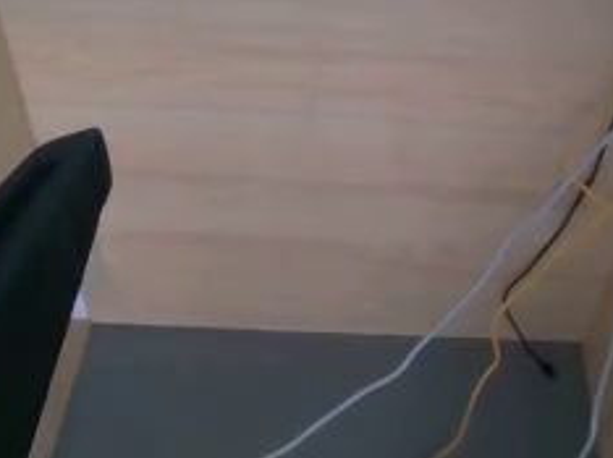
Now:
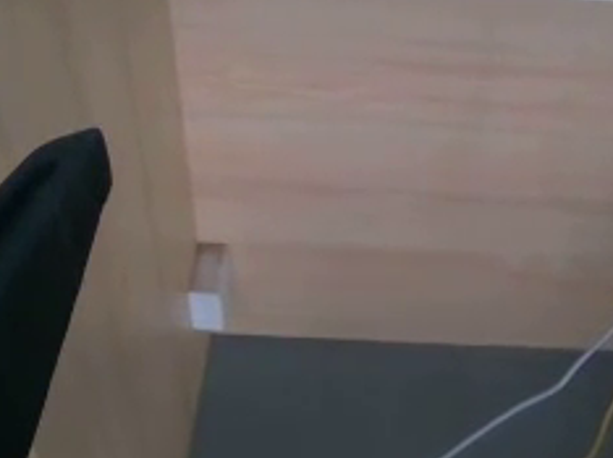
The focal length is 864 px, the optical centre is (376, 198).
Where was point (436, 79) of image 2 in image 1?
[265, 64]
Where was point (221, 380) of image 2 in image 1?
[91, 370]
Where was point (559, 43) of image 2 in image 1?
[379, 26]
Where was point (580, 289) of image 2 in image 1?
[448, 275]
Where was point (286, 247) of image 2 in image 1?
[149, 233]
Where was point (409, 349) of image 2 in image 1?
[285, 336]
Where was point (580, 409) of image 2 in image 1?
[451, 396]
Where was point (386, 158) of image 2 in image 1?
[230, 143]
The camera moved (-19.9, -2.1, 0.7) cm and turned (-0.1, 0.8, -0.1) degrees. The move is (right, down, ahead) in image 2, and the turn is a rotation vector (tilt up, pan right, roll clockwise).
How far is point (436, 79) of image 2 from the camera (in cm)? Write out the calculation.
Same point in image 1: (265, 64)
Lens distortion: small
Without the rotation = (265, 64) rotated by (0.1, -0.8, 0.1) degrees = (253, 62)
Disparity in x = 253 - 436 = -183 px
Pixels from centre = 253 - 376 = -123 px
Depth = (focal length * move right - pixels from centre * move ahead) / disparity = (864 * (-19.9) - (-123) * 0.7) / (-183) = (-17193.6 - (-86.1)) / (-183) = -17107.5 / (-183) = 93.5 cm
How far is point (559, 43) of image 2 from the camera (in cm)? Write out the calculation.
Same point in image 1: (379, 26)
Lens distortion: small
Without the rotation = (379, 26) rotated by (0.1, -0.8, 0.1) degrees = (367, 24)
Disparity in x = 367 - 559 = -192 px
Pixels from centre = 367 - 376 = -9 px
Depth = (focal length * move right - pixels from centre * move ahead) / disparity = (864 * (-19.9) - (-9) * 0.7) / (-192) = (-17193.6 - (-6.3)) / (-192) = -17187.3 / (-192) = 89.5 cm
